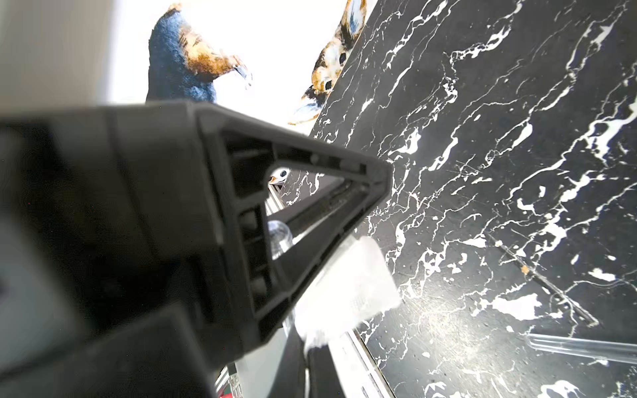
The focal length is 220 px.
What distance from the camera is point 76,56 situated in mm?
304

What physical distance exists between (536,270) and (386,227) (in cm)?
18.0

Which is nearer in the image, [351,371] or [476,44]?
[476,44]

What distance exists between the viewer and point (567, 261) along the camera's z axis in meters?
0.226

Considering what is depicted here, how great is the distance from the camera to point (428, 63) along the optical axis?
1.126ft

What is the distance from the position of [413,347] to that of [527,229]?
0.209 m

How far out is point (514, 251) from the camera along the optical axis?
25.6 centimetres

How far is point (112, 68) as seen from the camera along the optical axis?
34.1 cm

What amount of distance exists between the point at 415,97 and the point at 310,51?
247mm

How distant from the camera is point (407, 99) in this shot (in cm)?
36.3

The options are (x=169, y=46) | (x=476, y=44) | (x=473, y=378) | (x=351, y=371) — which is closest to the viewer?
(x=473, y=378)

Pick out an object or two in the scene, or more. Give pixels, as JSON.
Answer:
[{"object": "white wipe", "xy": [344, 293]}]

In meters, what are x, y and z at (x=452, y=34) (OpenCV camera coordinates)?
(0.208, -0.226, 0.322)

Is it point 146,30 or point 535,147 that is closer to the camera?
point 535,147

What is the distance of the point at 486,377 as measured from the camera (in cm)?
26.5

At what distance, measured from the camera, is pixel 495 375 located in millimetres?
259

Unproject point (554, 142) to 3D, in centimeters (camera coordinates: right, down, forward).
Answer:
(26.5, -6.0, 23.9)

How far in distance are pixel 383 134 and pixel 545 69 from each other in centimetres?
19.7
